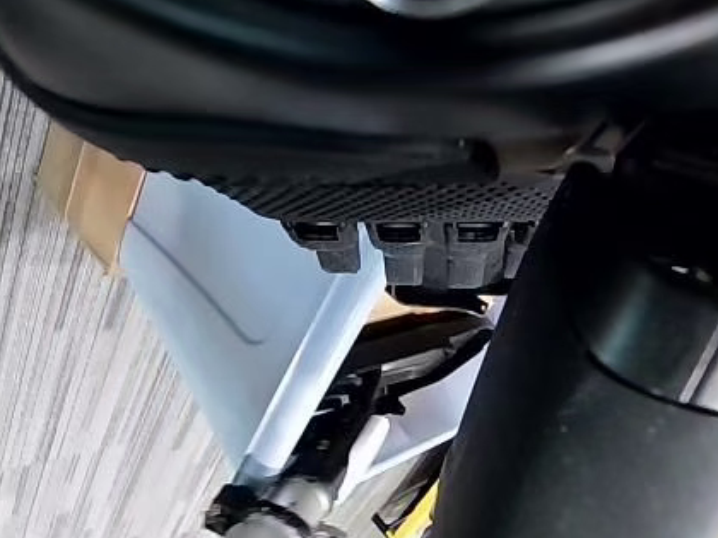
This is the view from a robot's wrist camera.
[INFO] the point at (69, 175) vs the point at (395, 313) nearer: The point at (395, 313)
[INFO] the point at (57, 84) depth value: 6.5 centimeters
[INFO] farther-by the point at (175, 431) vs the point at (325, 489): 71.4 centimeters
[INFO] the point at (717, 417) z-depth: 4.8 centimeters
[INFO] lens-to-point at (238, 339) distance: 42.1 centimeters
